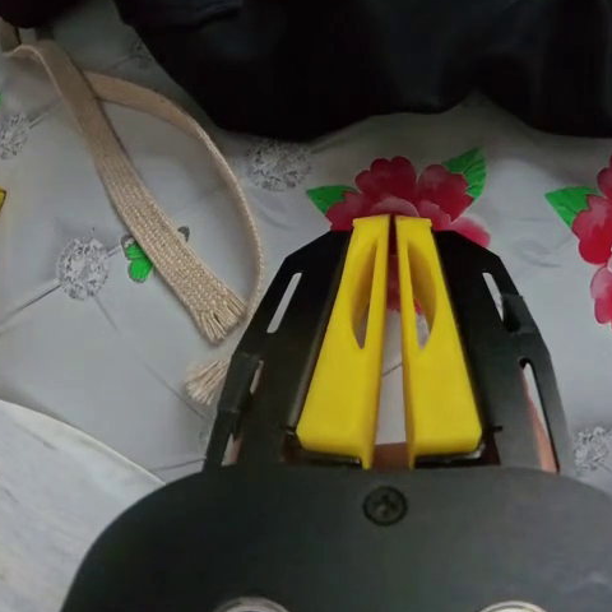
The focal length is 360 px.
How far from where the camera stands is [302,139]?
17.9 centimetres

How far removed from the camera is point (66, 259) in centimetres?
19.6

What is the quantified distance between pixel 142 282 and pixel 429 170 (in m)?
0.172

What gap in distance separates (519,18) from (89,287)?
0.915ft

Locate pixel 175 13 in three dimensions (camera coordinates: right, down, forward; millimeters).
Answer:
(-73, -138, 133)

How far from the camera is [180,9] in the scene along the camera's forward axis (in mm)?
133

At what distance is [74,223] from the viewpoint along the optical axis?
7.66 inches

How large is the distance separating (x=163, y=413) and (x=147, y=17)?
0.205 meters

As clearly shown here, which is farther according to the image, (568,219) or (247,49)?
(568,219)

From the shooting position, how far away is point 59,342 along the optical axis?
197mm

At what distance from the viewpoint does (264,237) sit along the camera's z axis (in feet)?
0.609

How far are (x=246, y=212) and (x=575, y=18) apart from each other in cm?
21.2

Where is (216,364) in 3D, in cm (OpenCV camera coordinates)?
(-4.3, 2.8, 17.0)

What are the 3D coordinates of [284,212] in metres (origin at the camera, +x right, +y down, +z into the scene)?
(-0.012, -0.049, 0.185)

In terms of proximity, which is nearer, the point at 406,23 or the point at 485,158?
the point at 406,23

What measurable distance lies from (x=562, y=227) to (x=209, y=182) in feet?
0.687

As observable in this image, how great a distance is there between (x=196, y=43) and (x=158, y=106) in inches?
1.91

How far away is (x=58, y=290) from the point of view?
0.197 m

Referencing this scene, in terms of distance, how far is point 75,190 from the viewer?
194mm

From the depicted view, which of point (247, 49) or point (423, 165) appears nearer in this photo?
point (247, 49)

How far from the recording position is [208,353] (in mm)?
187
